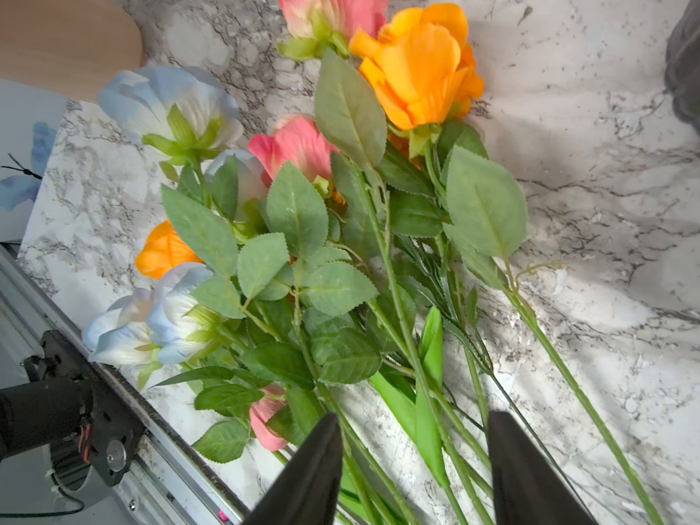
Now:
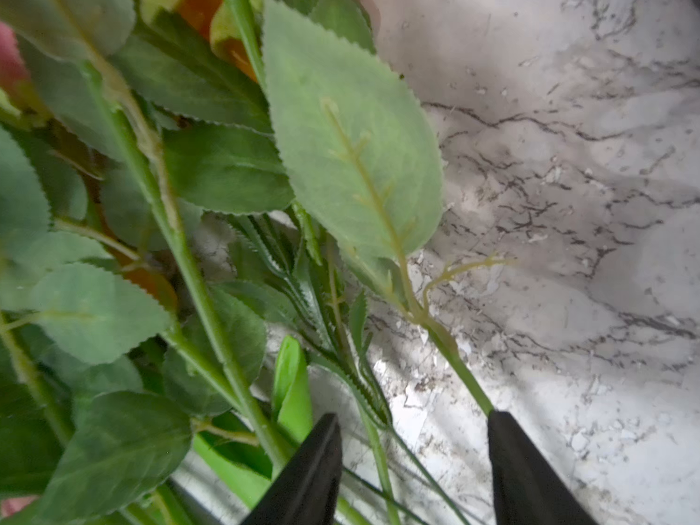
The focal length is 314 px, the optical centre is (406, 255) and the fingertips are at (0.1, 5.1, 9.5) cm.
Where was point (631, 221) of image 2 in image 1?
[654, 245]
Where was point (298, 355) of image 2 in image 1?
[438, 319]
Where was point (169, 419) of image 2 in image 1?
[370, 347]
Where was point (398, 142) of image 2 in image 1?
[505, 199]
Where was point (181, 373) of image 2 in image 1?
[374, 325]
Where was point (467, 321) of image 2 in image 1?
[542, 312]
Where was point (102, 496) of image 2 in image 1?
[346, 374]
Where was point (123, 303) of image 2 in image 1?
[357, 281]
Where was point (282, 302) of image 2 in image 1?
[426, 292]
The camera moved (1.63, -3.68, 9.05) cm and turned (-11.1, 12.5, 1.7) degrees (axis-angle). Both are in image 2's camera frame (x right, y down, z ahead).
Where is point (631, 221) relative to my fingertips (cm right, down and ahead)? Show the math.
In image 1: (654, 245)
Lens distortion: small
With the camera's turn undone = (654, 245) rotated by (11.1, -12.5, -1.7) degrees = (561, 182)
Disparity in x = 561 - 631 = -70 px
Pixels from centre = 561 - 406 = 155 px
Depth = (focal length × move right - pixels from centre × move ahead) / disparity = (314 × 1.63 - 155 × 9.05) / (-70) = (511.82 - 1402.75) / (-70) = -890.93 / (-70) = 12.7 cm
Right of the camera = (x - centre x) × depth / focal length = (631 - 406) × 12.7 / 314 = 9.1 cm
Down from the camera = (y - centre y) × depth / focal length = (221 - 255) × 12.7 / 314 = -1.4 cm
Offset = (right, down, depth) - fingertips = (9.1, -1.4, 12.7) - (0.1, 5.1, 9.5) = (9.0, -6.5, 3.2) cm
Between the fingers? no
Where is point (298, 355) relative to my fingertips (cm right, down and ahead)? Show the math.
In image 1: (438, 319)
Lens distortion: small
With the camera's turn undone = (438, 319) rotated by (11.1, -12.5, -1.7) degrees = (370, 257)
Disparity in y = 257 - 355 = -98 px
Pixels from centre = 257 - 255 = 2 px
Depth = (focal length × move down - pixels from centre × move ahead) / disparity = (314 × (-3.68) - 2 × 9.05) / (-98) = (-1155.52 - 18.1) / (-98) = -1173.62 / (-98) = 12.0 cm
Right of the camera ≈ -4.2 cm
Down from the camera ≈ 3.6 cm
Offset = (right, down, depth) - fingertips = (-4.2, 3.6, 12.0) - (0.1, 5.1, 9.5) = (-4.3, -1.5, 2.5) cm
Between the fingers? no
